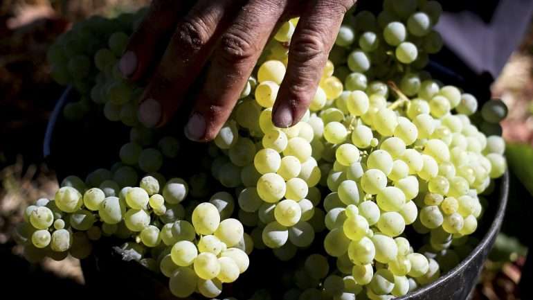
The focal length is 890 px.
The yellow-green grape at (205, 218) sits 17.5 in from the camera.
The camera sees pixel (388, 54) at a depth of 21.6 in.
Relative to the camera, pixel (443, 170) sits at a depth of 19.2 in.
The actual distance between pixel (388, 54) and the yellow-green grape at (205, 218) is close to 6.9 in.
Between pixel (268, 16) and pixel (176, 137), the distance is 3.8 in.
